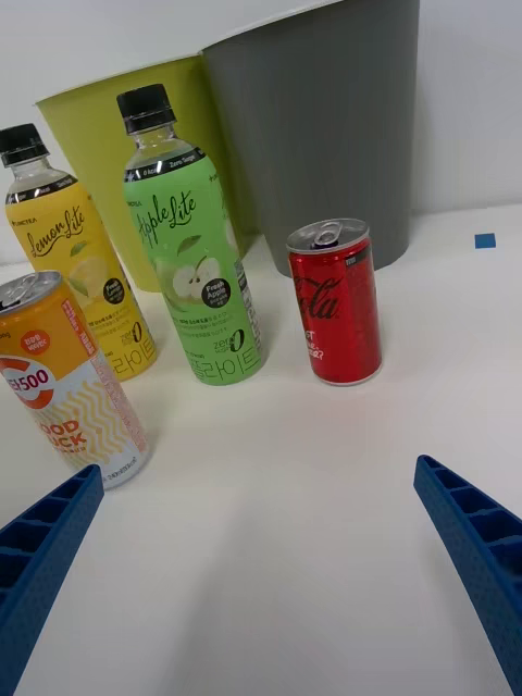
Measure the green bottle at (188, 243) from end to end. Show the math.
Actual size ≈ 20.4 cm
Edge pixels: (141, 88), (231, 383)
Size in pixels = sqrt((231 - 141)^2 + (383 - 88)^2) = 308 px
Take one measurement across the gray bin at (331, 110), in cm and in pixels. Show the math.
Actual size ≈ 17.9 cm
Edge pixels: (228, 144), (411, 129)
Size in pixels = sqrt((411 - 228)^2 + (144 - 129)^2) = 184 px
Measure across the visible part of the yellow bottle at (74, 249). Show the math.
Actual size ≈ 5.8 cm
Edge pixels: (35, 269), (105, 234)
Size in pixels = sqrt((105 - 35)^2 + (269 - 234)^2) = 78 px
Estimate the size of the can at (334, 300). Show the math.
Actual size ≈ 11.2 cm
Edge pixels: (326, 221), (344, 384)
Size in pixels = sqrt((344 - 326)^2 + (384 - 221)^2) = 164 px
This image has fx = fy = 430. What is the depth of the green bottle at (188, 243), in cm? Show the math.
Depth = focal length * actual size / size in pixels = 430 * 20.4 / 308 = 28.5 cm
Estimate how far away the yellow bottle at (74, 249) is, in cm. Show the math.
Depth = focal length * actual size / size in pixels = 430 * 5.8 / 78 = 32.0 cm
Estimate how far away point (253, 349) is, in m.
0.332
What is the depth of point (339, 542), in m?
0.208
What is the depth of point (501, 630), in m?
0.089
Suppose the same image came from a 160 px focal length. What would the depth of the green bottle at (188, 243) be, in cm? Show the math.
Depth = focal length * actual size / size in pixels = 160 * 20.4 / 308 = 10.6 cm
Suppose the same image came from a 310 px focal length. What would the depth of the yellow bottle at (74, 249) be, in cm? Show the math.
Depth = focal length * actual size / size in pixels = 310 * 5.8 / 78 = 23.1 cm
